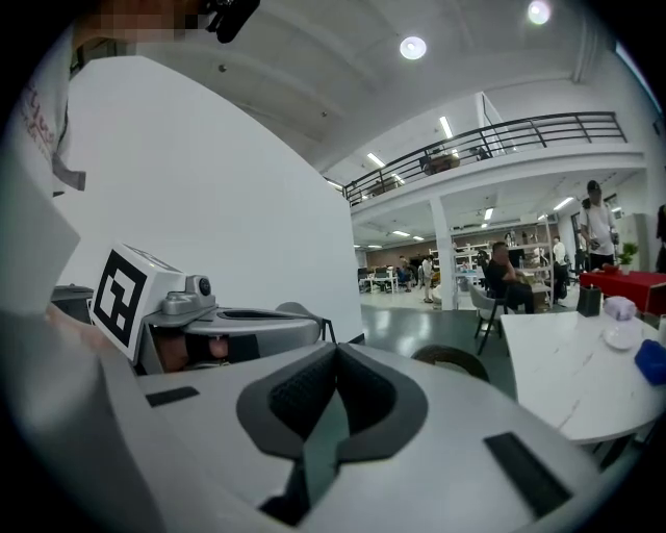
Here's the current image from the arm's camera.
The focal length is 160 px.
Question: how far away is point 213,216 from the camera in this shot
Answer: Approximately 3.3 feet.

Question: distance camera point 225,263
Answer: Close to 3.5 feet.

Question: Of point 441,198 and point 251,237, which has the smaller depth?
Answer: Going with point 251,237.

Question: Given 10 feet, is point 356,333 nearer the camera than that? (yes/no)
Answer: Yes.

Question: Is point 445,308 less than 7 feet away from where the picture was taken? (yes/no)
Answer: No.

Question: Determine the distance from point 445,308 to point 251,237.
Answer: My estimate is 11.6 feet.

